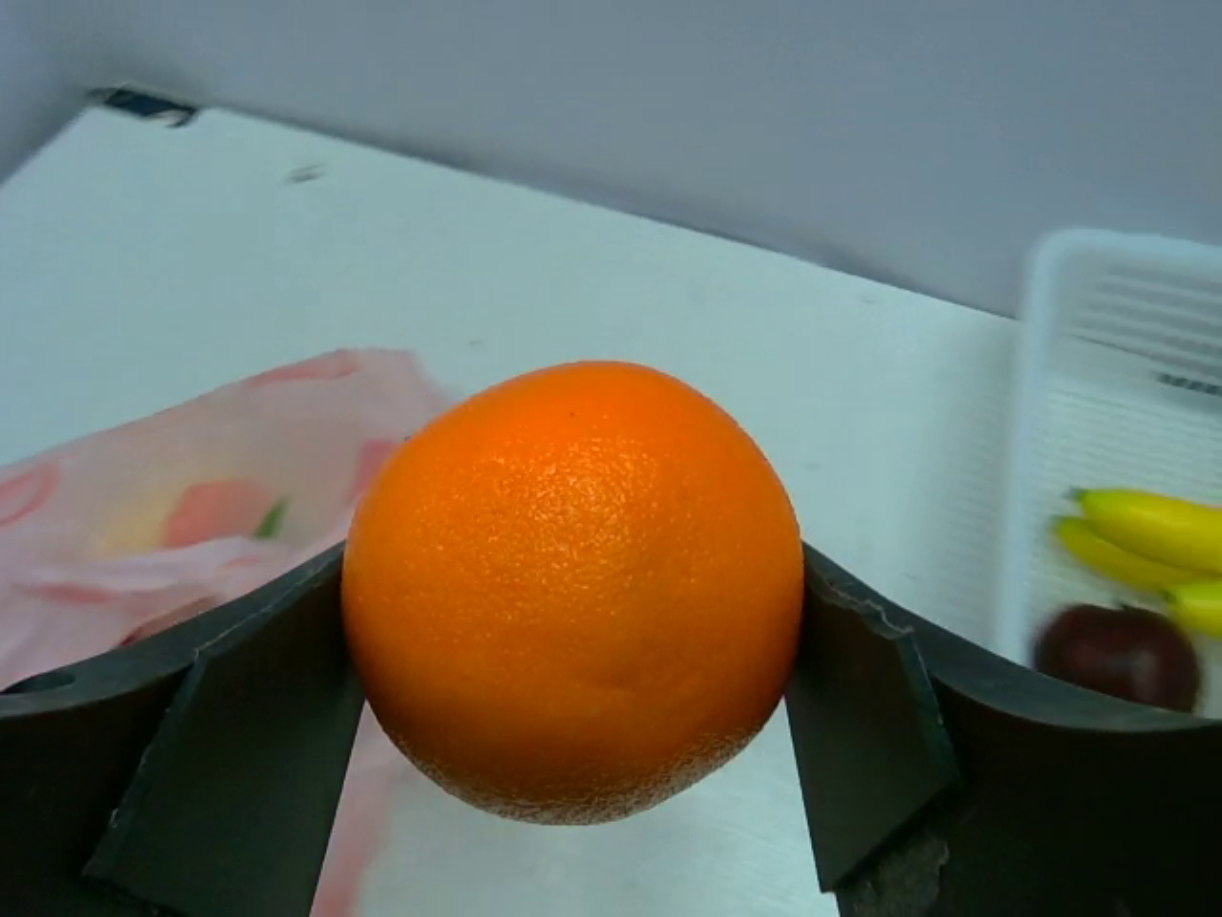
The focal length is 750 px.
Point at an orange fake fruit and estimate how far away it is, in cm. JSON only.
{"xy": [575, 553], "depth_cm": 9.5}
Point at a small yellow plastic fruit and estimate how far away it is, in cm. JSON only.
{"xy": [1194, 602], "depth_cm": 39.4}
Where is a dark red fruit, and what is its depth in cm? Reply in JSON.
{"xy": [1131, 654], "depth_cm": 36.1}
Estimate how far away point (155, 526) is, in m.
0.481
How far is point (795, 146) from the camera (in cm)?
51.8
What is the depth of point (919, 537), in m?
0.478
